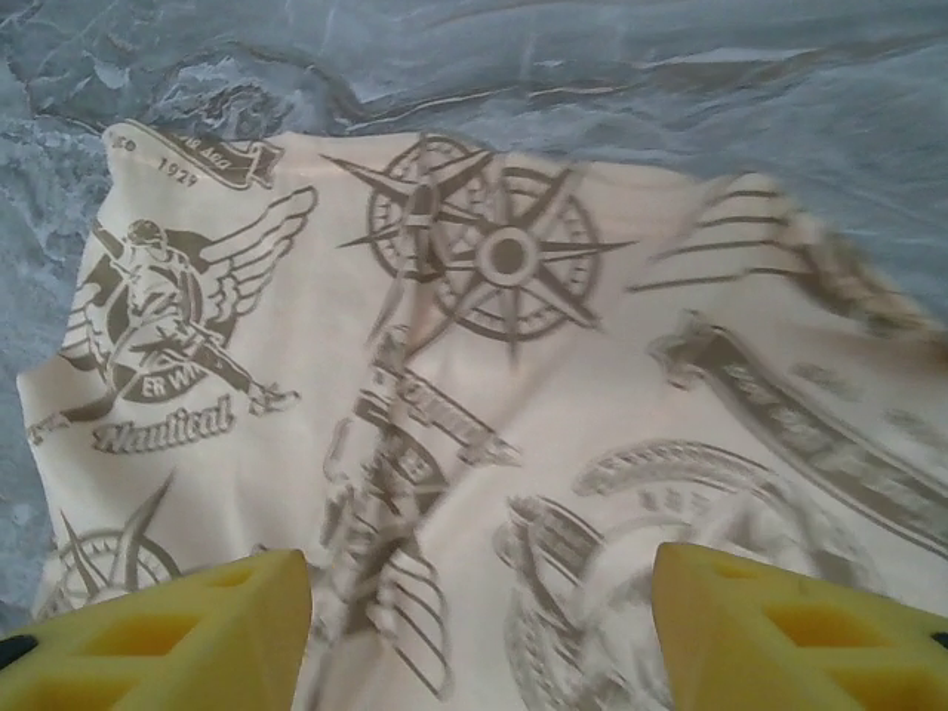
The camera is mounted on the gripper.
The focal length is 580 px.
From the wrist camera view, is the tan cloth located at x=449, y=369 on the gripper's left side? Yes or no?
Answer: Yes
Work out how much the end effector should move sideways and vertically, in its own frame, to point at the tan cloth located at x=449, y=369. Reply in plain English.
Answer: To center the tan cloth located at x=449, y=369 on the tool axis, the gripper moves 11 millimeters to the left and 31 millimeters down.
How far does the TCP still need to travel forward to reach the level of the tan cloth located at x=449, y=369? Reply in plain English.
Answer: To be level with the tan cloth located at x=449, y=369, the gripper must still advance 136 millimeters.
